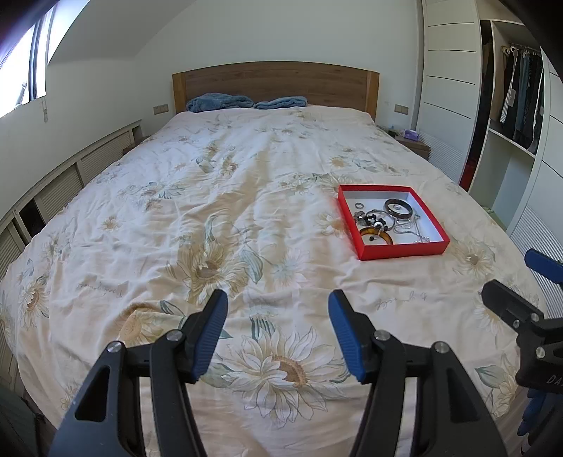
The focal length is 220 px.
How far away does point (119,132) sit from the point where this was shot in inches?
=> 53.7 in
Does the bed at (210,210) fall at a range of less than 9 in from the camera? Yes or no?
=> No
What's the range from the camera to the wooden headboard at (274,84) in inches?
=> 59.3 in
I need to know: is the red tray at (368,252) over 9 in from the camera? Yes or no?
=> Yes
Please report the distance between the lens and point (125,128). (Unit: inches)
=> 56.5 in
What's the distance from my viewpoint to point (383,115) in inches?
=> 67.5 in
How far off is point (407,297) from whoever took this picture in inches?
=> 11.2 in
At what distance from the camera does point (288,55) appear in inches?
=> 53.4 in
